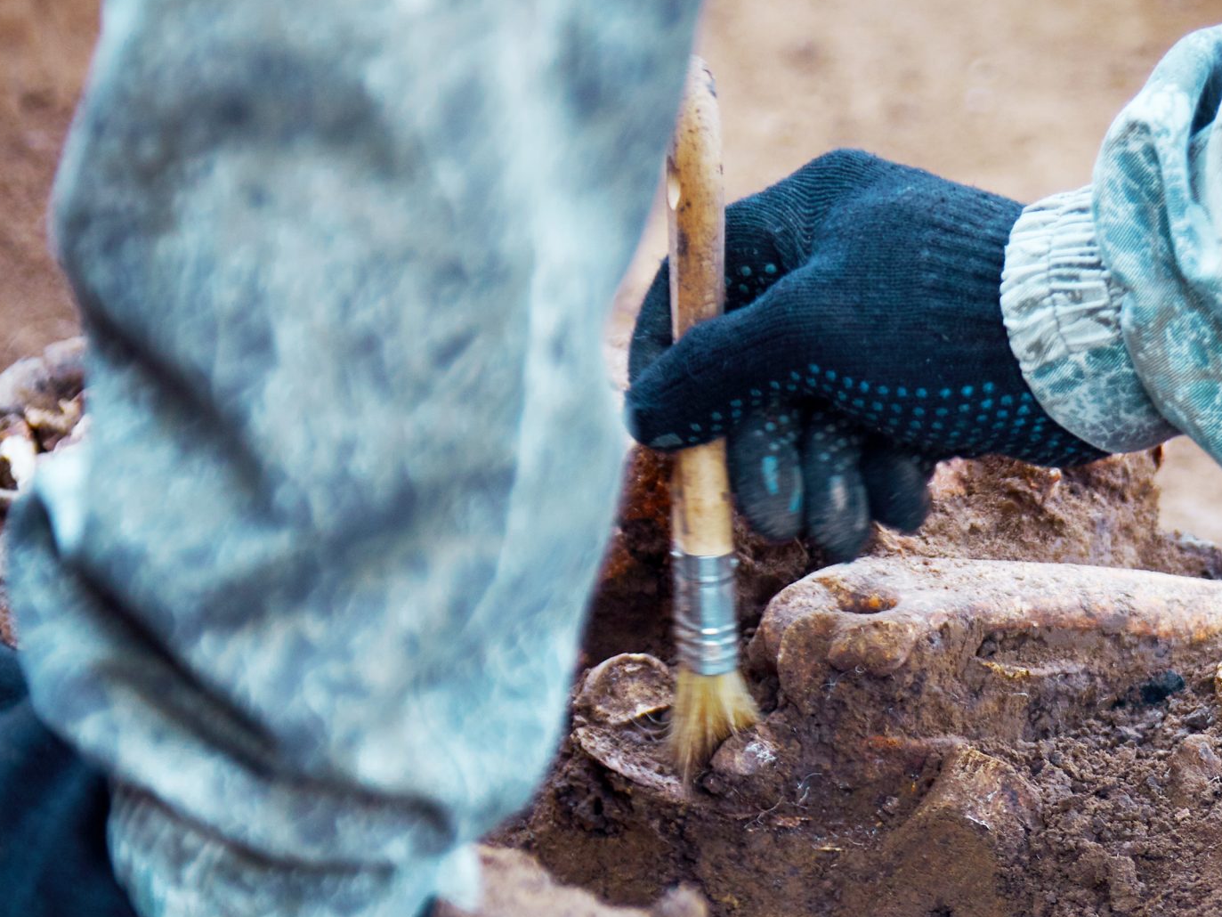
Operator: Figure out the length of the ribbed cuff of sleeve at 1074,328. (in cm) Number only.
Robot: 7.2
Operator: Does a 25 centimetres opening suffice to grasp the black knit glove at 849,351 across its width?
Robot: yes
Operator: What's the biggest dimension of the wooden brush handle at 696,303? (in cm) Number only.
Robot: 15.0
Operator: Does the width of the wooden brush handle at 696,303 exceed 3.8 centimetres?
Robot: no
Operator: Estimate the camera's range to the wooden handled tool at 705,463. (in cm) Number only.
Robot: 69.1
